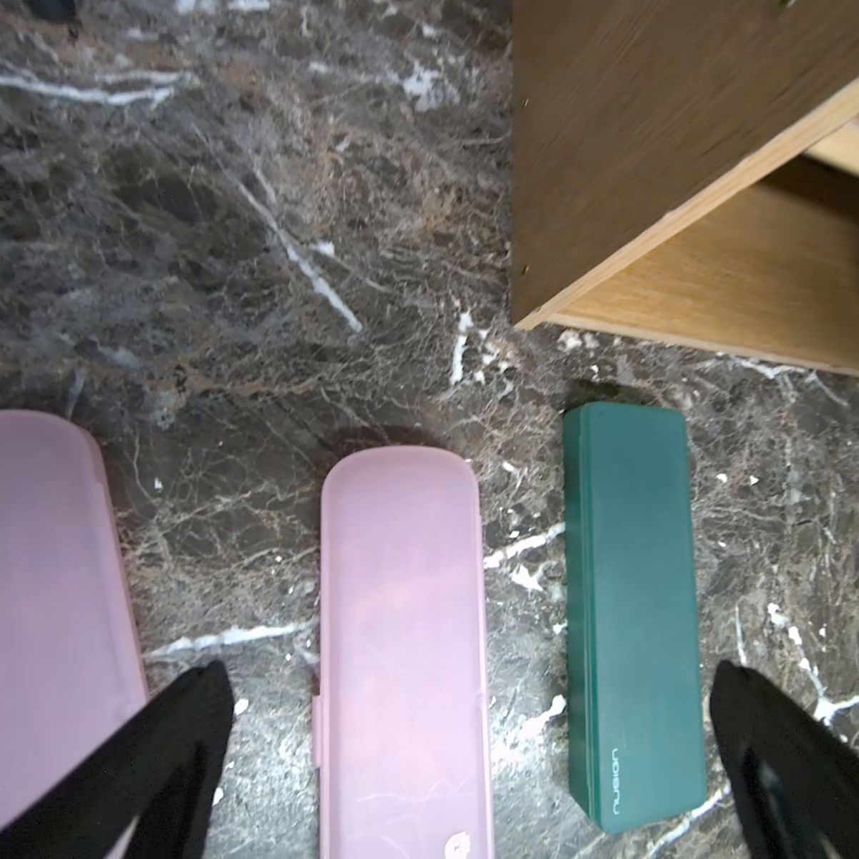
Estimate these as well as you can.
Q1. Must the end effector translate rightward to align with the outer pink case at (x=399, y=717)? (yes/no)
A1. No

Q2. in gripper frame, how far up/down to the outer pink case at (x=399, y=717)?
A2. 112 mm down

